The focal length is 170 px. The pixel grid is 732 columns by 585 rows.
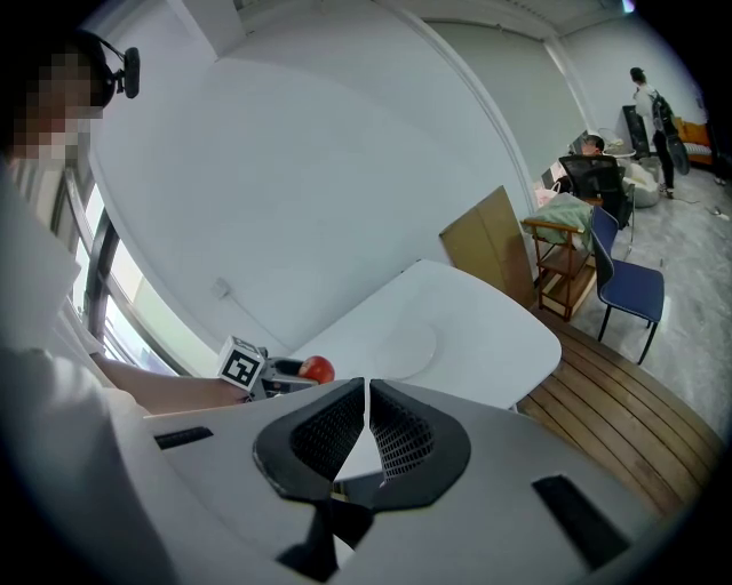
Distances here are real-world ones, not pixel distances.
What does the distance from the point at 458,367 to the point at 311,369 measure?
29.0 centimetres

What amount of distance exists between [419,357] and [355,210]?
66.2 centimetres

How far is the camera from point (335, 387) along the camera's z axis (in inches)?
3.61

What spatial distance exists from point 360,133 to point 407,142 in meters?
0.23

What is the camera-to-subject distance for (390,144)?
0.66m

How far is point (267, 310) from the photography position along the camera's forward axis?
79.2 centimetres

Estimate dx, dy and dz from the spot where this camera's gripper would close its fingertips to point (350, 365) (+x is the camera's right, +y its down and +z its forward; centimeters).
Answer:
(-4.6, 15.7, 37.1)

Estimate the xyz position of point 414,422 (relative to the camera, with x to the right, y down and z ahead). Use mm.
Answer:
(20, 56, 63)

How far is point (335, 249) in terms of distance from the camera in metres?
0.77

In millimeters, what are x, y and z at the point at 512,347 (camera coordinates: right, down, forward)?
(240, 92, 231)

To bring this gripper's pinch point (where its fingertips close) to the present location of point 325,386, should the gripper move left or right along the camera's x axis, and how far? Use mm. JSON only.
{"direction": "left", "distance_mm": 18}

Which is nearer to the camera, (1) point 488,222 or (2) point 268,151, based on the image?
(2) point 268,151

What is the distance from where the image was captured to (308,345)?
2.583 feet

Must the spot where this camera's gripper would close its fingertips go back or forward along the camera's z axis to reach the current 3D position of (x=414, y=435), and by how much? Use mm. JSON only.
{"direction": "back", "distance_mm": 45}

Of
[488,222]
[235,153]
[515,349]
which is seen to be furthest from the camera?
[488,222]

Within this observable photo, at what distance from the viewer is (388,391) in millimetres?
86

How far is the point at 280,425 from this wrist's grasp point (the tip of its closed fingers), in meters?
0.06

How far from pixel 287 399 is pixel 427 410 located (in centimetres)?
6.6

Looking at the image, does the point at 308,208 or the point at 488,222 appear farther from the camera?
the point at 488,222

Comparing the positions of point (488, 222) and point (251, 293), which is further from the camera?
point (488, 222)

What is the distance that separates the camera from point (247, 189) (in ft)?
1.99

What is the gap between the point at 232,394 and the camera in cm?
23.7

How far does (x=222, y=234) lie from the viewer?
2.095 feet

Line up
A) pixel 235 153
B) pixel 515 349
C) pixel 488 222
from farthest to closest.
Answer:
pixel 488 222 > pixel 235 153 > pixel 515 349

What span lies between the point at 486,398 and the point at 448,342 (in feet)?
0.45

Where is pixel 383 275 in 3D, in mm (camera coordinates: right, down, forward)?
(75, -85, 859)

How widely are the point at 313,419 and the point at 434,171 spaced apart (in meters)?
1.02
